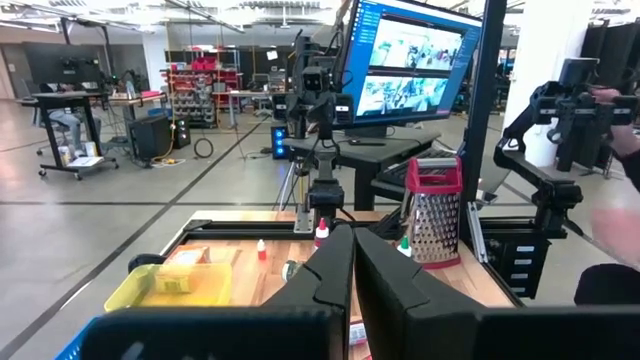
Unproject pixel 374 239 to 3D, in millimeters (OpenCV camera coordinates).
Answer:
(15, 16, 94)

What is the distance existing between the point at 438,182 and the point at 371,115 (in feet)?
1.387

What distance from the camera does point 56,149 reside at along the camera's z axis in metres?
3.211

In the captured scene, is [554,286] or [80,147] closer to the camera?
[554,286]

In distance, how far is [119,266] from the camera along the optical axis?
1858 millimetres

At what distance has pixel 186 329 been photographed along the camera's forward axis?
1.39 inches

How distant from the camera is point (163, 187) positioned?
9.399 ft

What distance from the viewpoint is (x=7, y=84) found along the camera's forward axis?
4201 millimetres

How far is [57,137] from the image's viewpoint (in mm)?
3535

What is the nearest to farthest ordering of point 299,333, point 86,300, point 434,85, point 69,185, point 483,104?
1. point 299,333
2. point 483,104
3. point 434,85
4. point 86,300
5. point 69,185

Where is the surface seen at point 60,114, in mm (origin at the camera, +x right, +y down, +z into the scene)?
(-2712, -714, 3307)

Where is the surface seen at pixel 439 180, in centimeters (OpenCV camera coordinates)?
(23.0, -0.6, 63.8)

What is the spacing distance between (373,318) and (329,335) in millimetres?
50

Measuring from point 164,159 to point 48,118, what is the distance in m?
1.121

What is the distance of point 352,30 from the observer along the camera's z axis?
2.724 ft

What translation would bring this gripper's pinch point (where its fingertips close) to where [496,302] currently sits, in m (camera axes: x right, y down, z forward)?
(0.306, 0.198, 0.477)

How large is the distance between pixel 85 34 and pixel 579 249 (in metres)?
5.801

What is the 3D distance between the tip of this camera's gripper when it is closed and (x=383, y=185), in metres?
0.979

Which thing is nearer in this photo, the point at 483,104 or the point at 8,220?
the point at 483,104

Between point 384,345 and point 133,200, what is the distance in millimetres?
2998

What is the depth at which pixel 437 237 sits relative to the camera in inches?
25.71

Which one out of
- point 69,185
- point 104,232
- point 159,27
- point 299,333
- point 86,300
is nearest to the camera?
point 299,333

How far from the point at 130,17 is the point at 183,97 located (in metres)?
1.196

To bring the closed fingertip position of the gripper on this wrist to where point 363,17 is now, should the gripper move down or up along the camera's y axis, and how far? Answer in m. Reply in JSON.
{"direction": "up", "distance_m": 0.446}

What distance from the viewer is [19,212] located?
241.3cm

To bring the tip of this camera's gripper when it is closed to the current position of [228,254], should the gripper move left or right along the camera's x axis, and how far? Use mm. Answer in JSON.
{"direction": "left", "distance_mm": 214}
